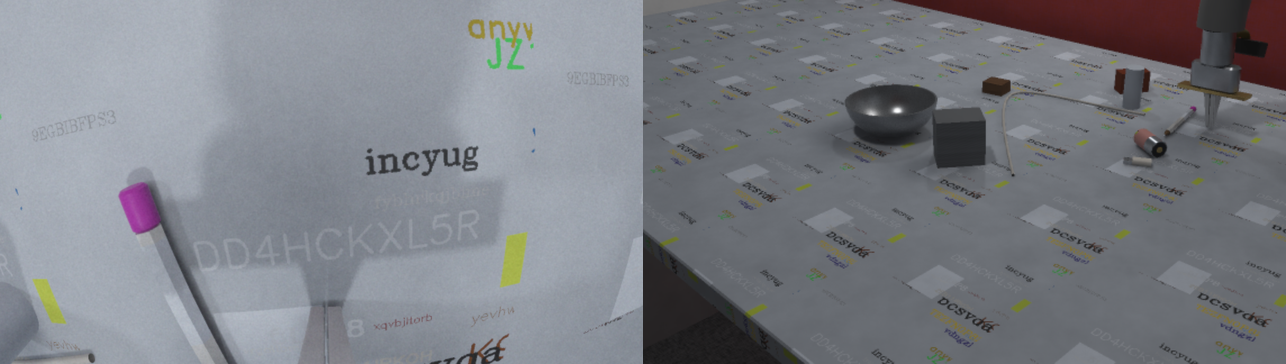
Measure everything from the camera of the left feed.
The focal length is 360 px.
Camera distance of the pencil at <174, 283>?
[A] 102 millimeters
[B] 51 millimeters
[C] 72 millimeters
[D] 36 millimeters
[A] 102 millimeters
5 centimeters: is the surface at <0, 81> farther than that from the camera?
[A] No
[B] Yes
[B] Yes
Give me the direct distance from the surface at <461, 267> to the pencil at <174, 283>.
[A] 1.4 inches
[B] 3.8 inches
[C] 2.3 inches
[B] 3.8 inches
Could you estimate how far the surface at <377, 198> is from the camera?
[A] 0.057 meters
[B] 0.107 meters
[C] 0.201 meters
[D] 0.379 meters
[B] 0.107 meters
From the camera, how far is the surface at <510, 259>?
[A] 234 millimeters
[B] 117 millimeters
[B] 117 millimeters
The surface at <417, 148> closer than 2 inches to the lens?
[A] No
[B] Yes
[A] No
